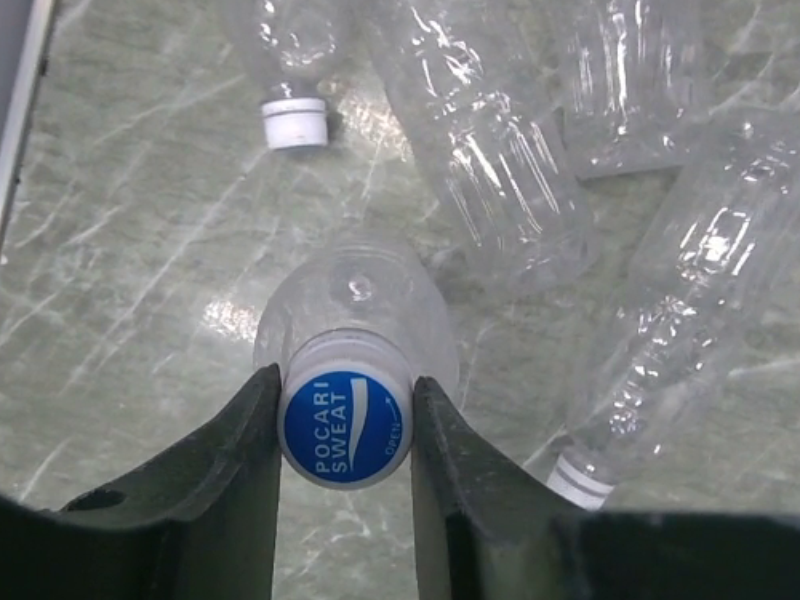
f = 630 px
Question: Any idea how wide the bottle cap located at 344,407 is?
A: 1.5 cm B: 2.6 cm
Answer: B

